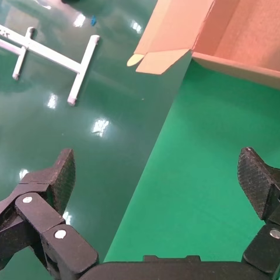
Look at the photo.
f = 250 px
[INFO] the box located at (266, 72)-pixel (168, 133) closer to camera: the box located at (266, 72)
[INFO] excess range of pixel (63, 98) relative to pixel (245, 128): 1190 millimetres
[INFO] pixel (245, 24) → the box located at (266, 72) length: 119 millimetres
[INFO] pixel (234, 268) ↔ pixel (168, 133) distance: 352 millimetres
